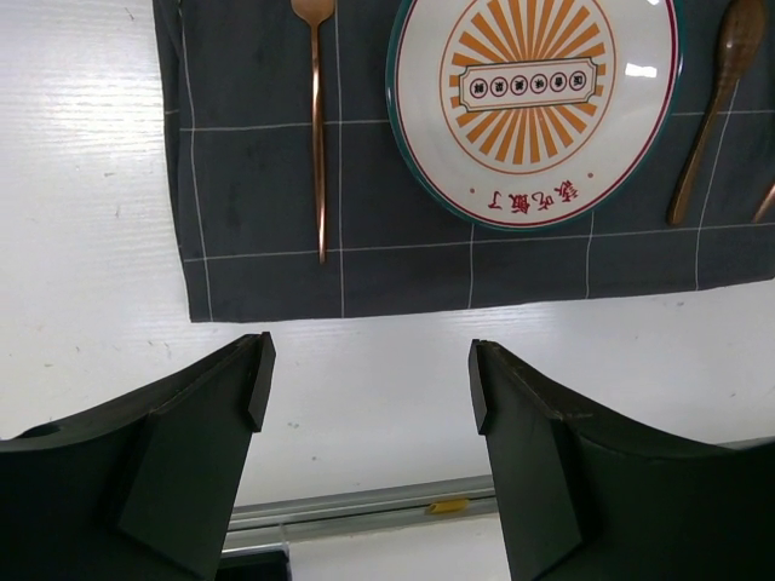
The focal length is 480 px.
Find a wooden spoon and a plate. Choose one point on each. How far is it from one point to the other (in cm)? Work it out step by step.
Wooden spoon: at (744, 23), depth ≈ 32.1 cm
Plate: at (528, 105), depth ≈ 32.6 cm
Difference across the image ≈ 15.5 cm
Depth difference = 32.6 - 32.1 = 0.5 cm
Straight-line distance = √(difference across the image² + depth difference²) = √(15.5² + 0.5²) = 15.5 cm
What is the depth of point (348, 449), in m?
0.422
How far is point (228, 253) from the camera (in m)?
0.335
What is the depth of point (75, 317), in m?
0.340
